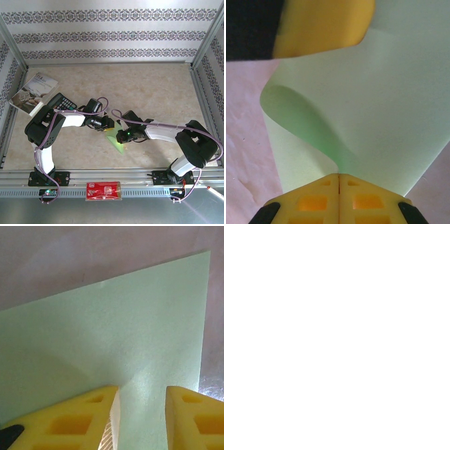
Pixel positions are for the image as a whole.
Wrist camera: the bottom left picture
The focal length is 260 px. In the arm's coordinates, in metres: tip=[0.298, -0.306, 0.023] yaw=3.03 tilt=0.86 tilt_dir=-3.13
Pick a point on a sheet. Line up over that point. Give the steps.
Sheet: at (98, 334)
Spot straight below the gripper: (124, 387)
Gap right in the image: about -0.011 m
Gap up in the image: about 0.027 m
Image right, in the arm's axes = (cos(yaw), sin(yaw)) = (cos(3.03), sin(3.03)) = (-0.994, 0.111)
Image up, in the arm's axes = (-sin(yaw), cos(yaw)) = (-0.111, -0.994)
Move = gap right * image right + gap up * image up = -0.011 * (-0.994, 0.111) + 0.027 * (-0.111, -0.994) = (0.008, -0.028) m
Goal = tip + move = (0.298, -0.306) + (0.008, -0.028) = (0.306, -0.334) m
Distance to move = sqrt(0.008^2 + (-0.028)^2) = 0.029 m
Already lined up (within 0.02 m)? 0.029 >= 0.02, so no
